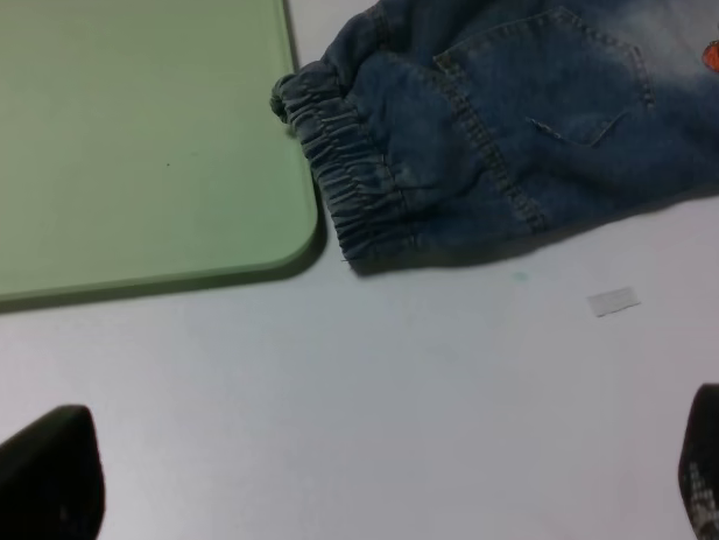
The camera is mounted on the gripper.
the point at (251, 12) depth (cm)	50.4
distance camera to the point at (94, 109) (cm)	45.0
camera-to-point at (168, 357) distance (cm)	37.5
camera-to-point at (544, 355) distance (cm)	38.7
camera-to-point at (166, 90) distance (cm)	46.2
the point at (425, 215) depth (cm)	40.1
